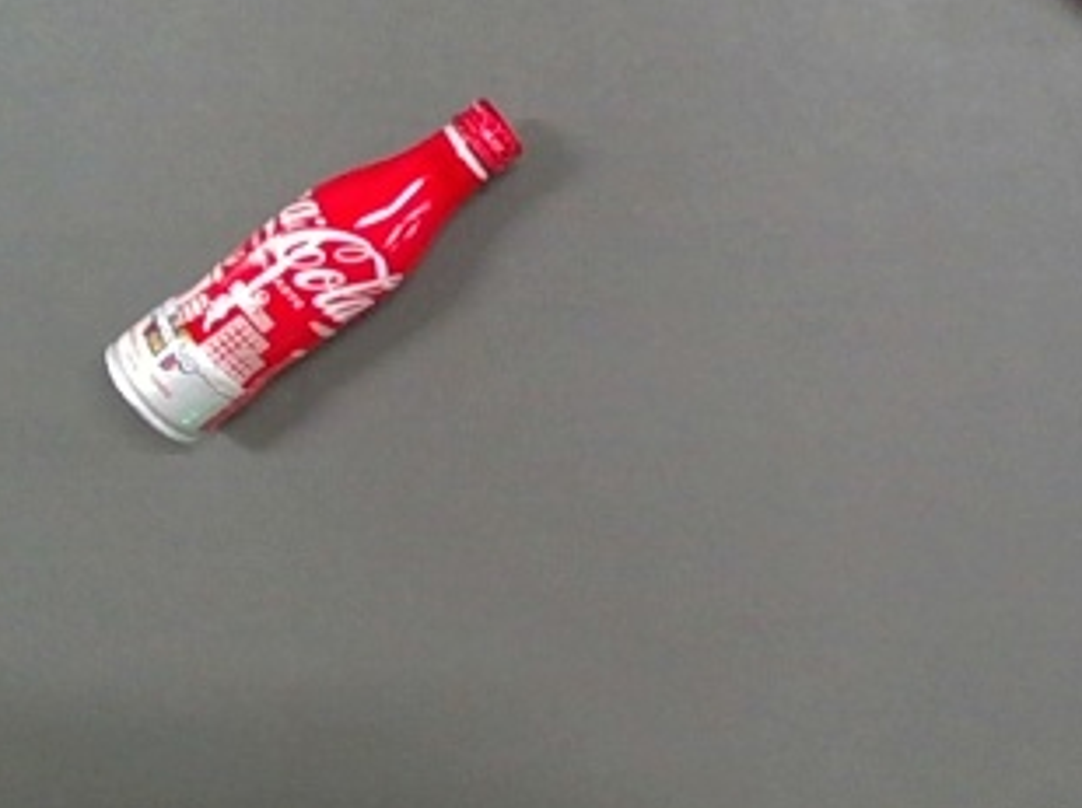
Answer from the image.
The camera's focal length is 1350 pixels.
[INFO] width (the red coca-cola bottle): 4.9 centimeters
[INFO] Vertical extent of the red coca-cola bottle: 5.1 centimeters
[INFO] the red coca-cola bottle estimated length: 18.6 centimeters
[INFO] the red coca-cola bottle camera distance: 53.1 centimeters
